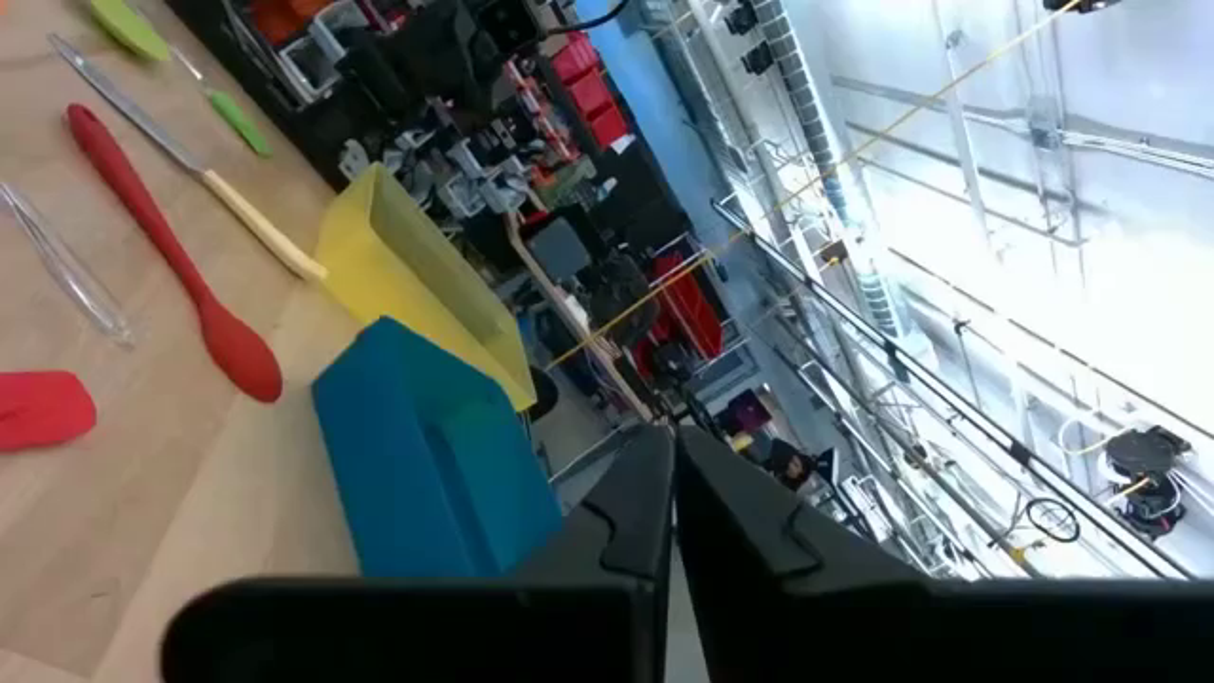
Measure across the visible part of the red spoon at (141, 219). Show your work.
Real span ≈ 19.8 cm
Opposite edges: (66, 118), (275, 400)
Apparent span = sqrt((275 - 66)^2 + (400 - 118)^2) = 351 px
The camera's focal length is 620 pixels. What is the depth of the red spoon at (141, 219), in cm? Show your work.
Distance from the camera = focal length * real span / apparent span = 620 * 19.8 / 351 = 35.0 cm
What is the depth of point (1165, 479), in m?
3.137
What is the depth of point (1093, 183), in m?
2.678
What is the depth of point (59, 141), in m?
0.337
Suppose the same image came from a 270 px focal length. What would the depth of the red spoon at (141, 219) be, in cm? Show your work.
Distance from the camera = focal length * real span / apparent span = 270 * 19.8 / 351 = 15.2 cm
